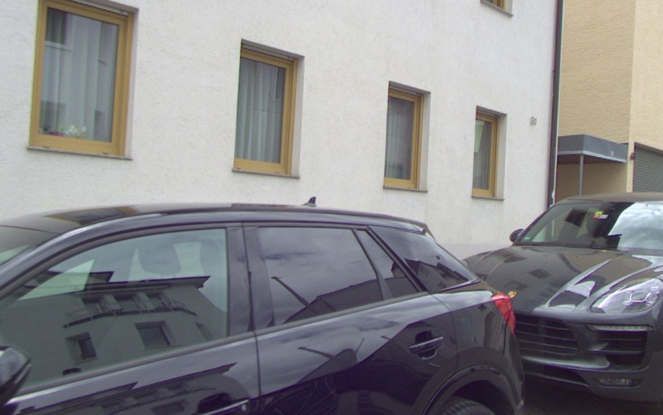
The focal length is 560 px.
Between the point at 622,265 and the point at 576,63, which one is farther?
the point at 576,63

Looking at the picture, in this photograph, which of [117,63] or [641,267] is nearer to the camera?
[641,267]

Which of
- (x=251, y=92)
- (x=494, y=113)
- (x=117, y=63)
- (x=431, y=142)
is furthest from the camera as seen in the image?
(x=494, y=113)

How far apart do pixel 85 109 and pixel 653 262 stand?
4.89 meters

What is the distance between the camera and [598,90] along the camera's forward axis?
1312cm

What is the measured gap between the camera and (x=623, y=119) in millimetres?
12721

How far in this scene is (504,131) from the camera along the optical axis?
359 inches

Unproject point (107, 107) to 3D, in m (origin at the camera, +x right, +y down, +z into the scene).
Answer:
(-2.12, -0.91, 5.19)

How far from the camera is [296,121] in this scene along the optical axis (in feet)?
21.0

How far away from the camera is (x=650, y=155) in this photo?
45.1ft

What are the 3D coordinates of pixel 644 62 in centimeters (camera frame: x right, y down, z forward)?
(709, -316, 1278)

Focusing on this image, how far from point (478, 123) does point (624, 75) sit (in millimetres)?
5942

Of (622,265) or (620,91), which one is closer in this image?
(622,265)

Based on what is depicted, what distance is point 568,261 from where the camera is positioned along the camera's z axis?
14.0 ft

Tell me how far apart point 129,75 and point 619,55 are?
11.5 metres

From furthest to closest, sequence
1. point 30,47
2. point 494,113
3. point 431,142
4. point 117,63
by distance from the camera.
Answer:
point 494,113
point 431,142
point 117,63
point 30,47

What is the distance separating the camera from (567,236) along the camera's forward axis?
626 centimetres

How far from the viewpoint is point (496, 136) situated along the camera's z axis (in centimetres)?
914

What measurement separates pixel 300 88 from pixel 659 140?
1083 centimetres

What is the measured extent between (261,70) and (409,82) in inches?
84.5

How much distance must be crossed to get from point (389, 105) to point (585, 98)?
7.74 meters

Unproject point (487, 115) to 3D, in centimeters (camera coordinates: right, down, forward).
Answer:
(249, -142, 897)

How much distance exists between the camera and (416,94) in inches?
307
